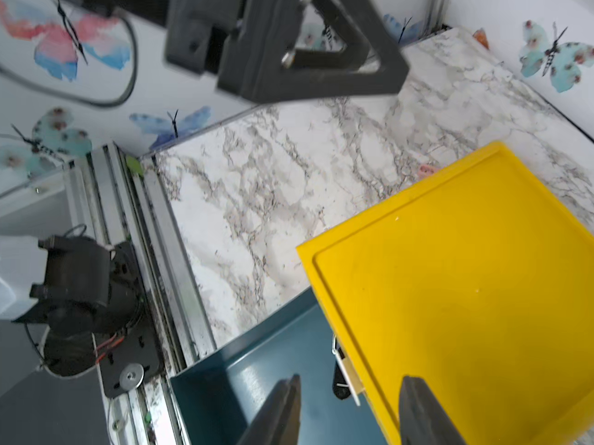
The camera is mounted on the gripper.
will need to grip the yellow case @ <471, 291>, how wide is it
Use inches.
roughly 7.9in
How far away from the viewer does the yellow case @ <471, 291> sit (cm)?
roughly 22.0cm
